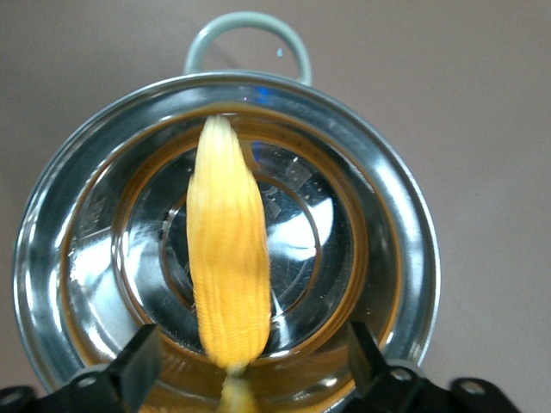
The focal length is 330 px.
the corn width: 5 cm
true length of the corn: 16 cm
